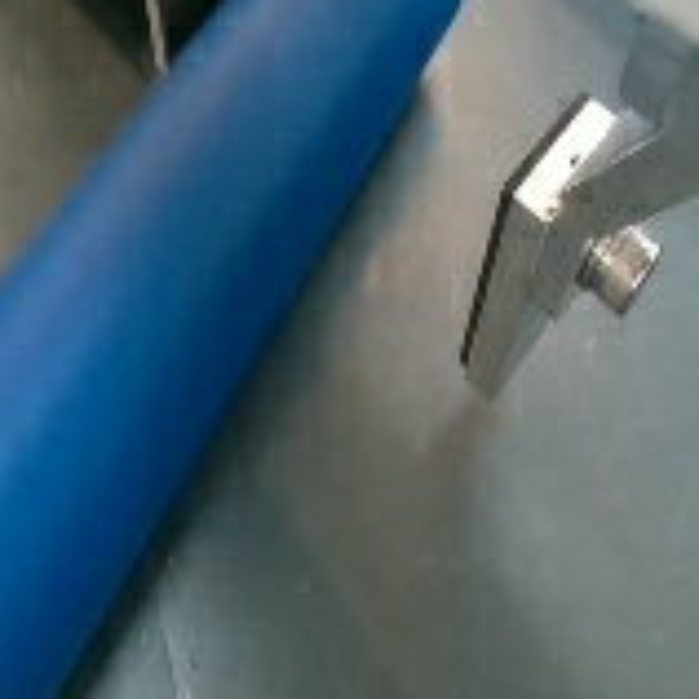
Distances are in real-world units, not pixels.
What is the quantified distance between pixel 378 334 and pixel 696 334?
2.84 inches

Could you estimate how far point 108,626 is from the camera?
0.119m

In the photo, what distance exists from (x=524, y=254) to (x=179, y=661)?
77mm

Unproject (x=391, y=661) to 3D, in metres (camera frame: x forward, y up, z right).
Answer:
(0.124, -0.041, 0.007)

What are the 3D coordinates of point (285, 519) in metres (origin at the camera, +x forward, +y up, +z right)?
(0.131, -0.024, -0.012)

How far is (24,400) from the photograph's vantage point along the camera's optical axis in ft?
0.309

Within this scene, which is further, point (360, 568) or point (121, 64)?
point (121, 64)

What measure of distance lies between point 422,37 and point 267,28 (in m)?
0.040

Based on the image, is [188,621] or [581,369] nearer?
[188,621]

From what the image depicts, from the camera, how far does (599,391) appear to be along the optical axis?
0.494 feet

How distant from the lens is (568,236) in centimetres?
10.6

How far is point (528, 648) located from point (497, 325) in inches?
1.73

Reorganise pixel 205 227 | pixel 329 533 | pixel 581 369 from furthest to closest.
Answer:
1. pixel 581 369
2. pixel 329 533
3. pixel 205 227

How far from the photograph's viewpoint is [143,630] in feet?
0.393

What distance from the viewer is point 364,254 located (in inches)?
6.17

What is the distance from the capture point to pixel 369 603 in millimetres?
127

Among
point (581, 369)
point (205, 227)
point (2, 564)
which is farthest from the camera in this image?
point (581, 369)

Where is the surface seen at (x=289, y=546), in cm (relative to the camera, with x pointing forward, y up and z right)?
(12.9, -2.7, -1.1)

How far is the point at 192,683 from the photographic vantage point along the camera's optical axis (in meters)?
0.118

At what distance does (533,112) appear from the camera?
18.1 centimetres

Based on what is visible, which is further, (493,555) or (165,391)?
(493,555)

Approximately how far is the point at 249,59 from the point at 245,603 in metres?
0.074

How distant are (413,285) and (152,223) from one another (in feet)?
0.217
